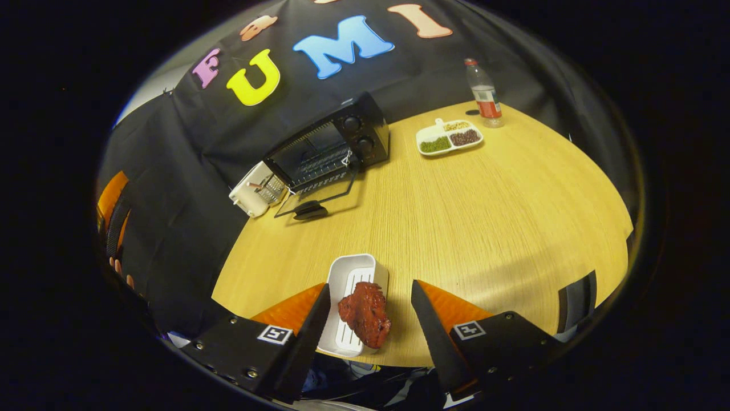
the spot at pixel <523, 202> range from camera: 19.1 centimeters
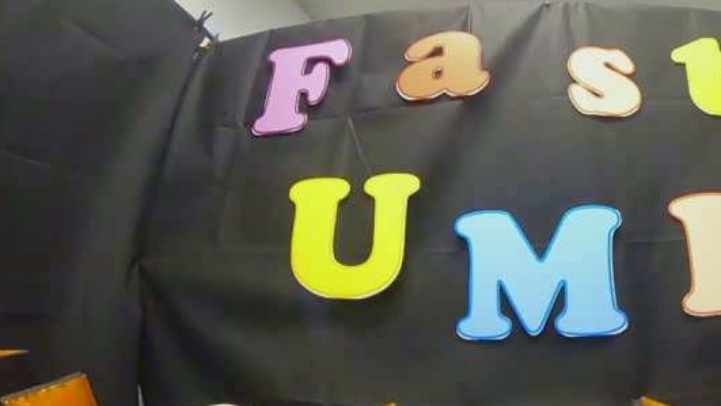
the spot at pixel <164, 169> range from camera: 122.8 centimeters
